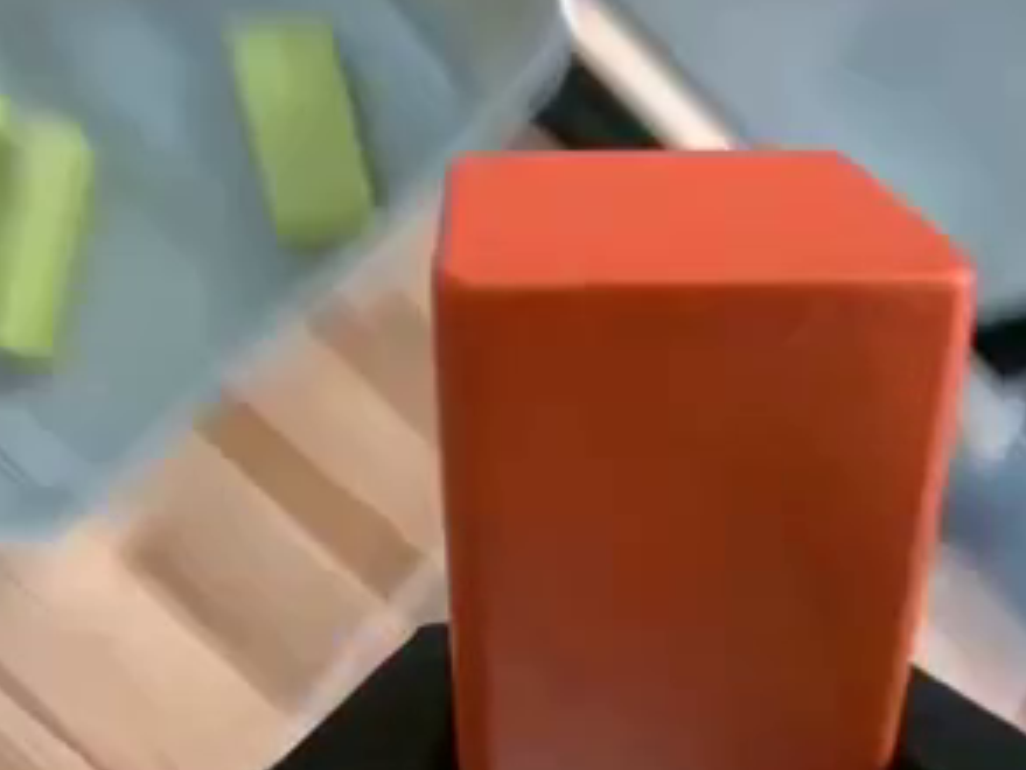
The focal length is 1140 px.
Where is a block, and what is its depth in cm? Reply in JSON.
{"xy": [698, 302], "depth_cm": 6.2}
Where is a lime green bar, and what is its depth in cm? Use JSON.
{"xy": [295, 92], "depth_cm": 32.8}
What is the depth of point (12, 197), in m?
0.306
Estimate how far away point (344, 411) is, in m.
0.346
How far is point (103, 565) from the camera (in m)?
0.331
